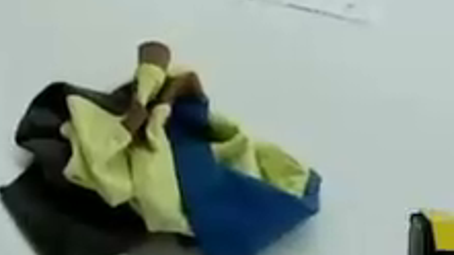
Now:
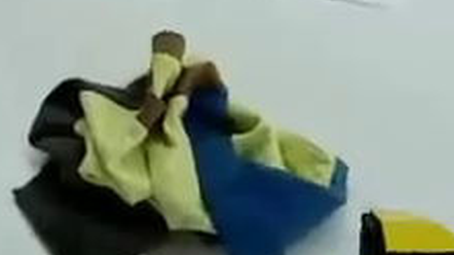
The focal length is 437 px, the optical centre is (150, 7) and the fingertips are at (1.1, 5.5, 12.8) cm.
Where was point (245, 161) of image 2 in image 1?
[223, 169]
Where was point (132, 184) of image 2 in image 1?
[115, 186]
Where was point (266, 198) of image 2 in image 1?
[242, 204]
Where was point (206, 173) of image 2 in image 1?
[186, 179]
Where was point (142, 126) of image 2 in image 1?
[127, 131]
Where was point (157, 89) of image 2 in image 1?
[141, 97]
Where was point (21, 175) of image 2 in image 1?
[7, 174]
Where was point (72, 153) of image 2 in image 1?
[58, 154]
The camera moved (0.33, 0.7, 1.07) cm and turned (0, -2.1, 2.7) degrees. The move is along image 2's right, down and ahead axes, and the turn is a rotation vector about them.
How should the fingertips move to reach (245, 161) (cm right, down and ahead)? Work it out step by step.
Match in image 1: (223, 169)
Lens distortion: too large to triangulate
Estimated depth ≈ 24.3 cm
Right of the camera ≈ 5.6 cm
Down from the camera ≈ 9.1 cm
Offset = (right, down, depth) − fingertips = (5.6, 9.1, 24.3) − (1.1, 5.5, 12.8) = (4.5, 3.6, 11.5) cm
Would closing now pinch that exact spot? no
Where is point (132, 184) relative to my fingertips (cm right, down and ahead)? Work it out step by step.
Match in image 1: (115, 186)
Lens distortion: too large to triangulate
Estimated depth ≈ 24.0 cm
Right of the camera ≈ -1.1 cm
Down from the camera ≈ 10.3 cm
Offset = (right, down, depth) − fingertips = (-1.1, 10.3, 24.0) − (1.1, 5.5, 12.8) = (-2.2, 4.8, 11.2) cm
Would closing now pinch that exact spot? no
